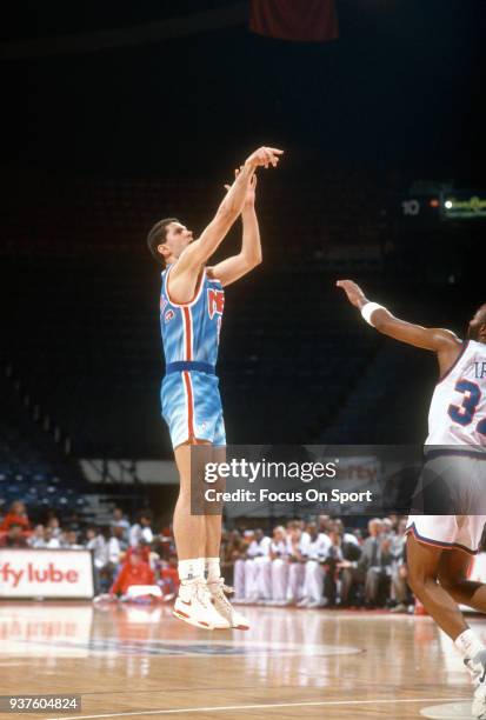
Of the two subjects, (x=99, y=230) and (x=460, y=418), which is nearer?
(x=460, y=418)

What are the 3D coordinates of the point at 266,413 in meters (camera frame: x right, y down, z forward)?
(0.53, 1.20, 25.14)

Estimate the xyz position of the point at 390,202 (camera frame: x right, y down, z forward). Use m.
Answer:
(3.70, -3.96, 28.33)

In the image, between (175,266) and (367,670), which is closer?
(175,266)

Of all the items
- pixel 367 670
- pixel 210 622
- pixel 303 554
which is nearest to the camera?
pixel 210 622

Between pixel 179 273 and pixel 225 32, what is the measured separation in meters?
22.6

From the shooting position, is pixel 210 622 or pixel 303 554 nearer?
pixel 210 622

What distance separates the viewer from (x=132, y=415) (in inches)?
1002

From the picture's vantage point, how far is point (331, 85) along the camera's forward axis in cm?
2755

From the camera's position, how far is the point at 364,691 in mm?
7184

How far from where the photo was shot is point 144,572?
1944 cm

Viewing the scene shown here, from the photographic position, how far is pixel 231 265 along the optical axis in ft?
18.7

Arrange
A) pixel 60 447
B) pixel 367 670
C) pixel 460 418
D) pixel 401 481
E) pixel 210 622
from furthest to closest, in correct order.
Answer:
1. pixel 60 447
2. pixel 401 481
3. pixel 367 670
4. pixel 460 418
5. pixel 210 622

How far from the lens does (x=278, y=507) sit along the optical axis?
2164cm

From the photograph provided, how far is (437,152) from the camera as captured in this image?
27.4 m

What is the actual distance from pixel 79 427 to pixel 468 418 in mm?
19536

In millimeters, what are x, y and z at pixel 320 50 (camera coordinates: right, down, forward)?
(1881, -7510, 27250)

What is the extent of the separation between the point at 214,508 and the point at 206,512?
4 cm

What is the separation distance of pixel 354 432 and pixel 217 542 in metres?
18.6

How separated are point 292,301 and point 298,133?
14.8 ft

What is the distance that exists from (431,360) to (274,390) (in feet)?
11.8

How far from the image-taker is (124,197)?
28.7 meters

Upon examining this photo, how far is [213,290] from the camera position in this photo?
5531 millimetres
